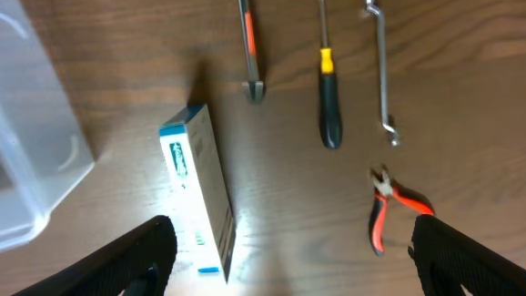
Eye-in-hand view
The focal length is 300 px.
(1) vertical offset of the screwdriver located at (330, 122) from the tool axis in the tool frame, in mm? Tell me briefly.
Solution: It's 40 mm down.
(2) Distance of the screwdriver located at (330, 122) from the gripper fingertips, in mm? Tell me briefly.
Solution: About 201 mm.
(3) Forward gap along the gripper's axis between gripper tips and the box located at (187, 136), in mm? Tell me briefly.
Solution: Estimated 119 mm.
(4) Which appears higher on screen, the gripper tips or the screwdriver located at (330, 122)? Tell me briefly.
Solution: The screwdriver located at (330, 122) is higher in the camera image.
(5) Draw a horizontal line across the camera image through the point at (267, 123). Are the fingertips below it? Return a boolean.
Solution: True.
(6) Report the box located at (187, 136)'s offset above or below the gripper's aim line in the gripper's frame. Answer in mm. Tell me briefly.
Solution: The gripper should go 21 mm down.
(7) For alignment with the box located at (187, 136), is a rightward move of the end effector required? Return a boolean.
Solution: false
